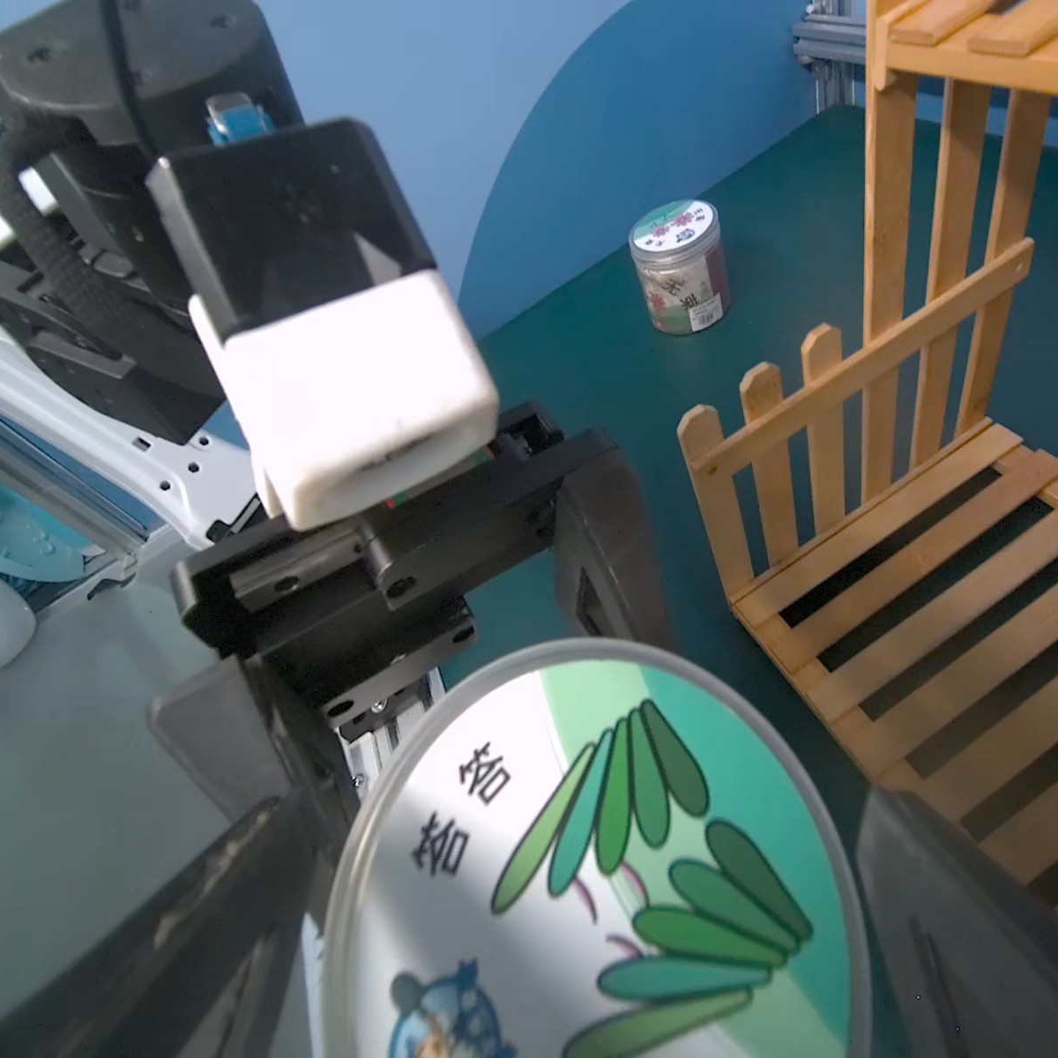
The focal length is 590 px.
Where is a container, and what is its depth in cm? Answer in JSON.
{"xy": [677, 258], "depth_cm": 53.3}
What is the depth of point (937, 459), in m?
0.386
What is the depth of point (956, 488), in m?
0.376
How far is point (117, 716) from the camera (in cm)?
54.2
